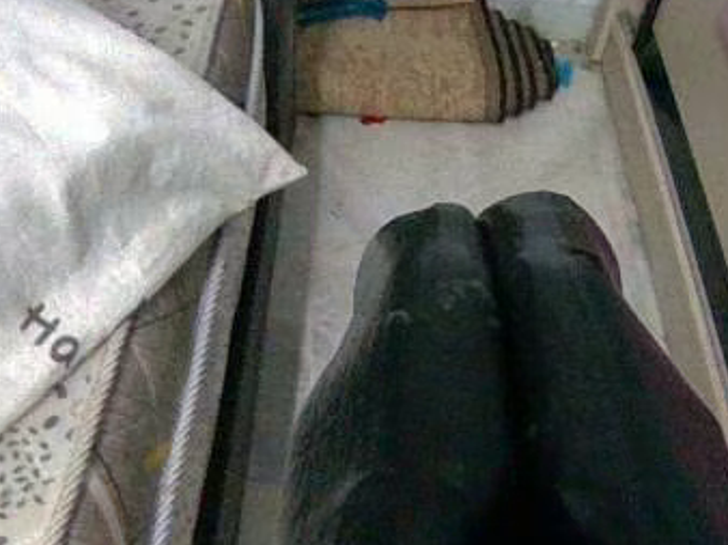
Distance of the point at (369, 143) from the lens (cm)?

Roughly 113.2 centimeters

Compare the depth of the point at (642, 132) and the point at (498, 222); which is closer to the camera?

The point at (498, 222)

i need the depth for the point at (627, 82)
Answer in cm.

Roughly 113.3 centimeters

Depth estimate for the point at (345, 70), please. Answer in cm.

Roughly 110.9 centimeters

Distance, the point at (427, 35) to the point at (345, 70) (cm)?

Roughly 12.7 centimeters

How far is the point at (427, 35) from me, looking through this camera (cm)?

Roughly 114.5 centimeters

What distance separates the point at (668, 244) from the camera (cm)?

Roughly 98.6 centimeters

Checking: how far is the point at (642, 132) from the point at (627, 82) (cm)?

Roughly 9.8 centimeters

